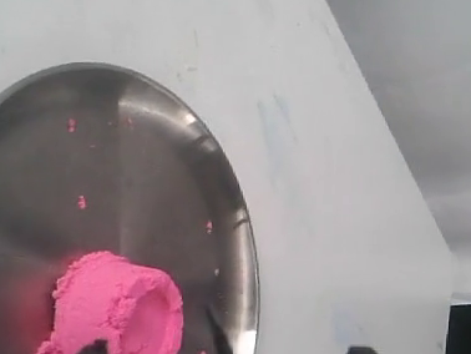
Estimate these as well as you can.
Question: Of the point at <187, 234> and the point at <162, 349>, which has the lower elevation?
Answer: The point at <187, 234>

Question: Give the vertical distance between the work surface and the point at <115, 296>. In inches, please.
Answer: 1.5 inches

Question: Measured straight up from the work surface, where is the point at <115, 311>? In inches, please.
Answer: 1.6 inches

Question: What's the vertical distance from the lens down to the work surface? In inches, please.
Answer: 10.0 inches

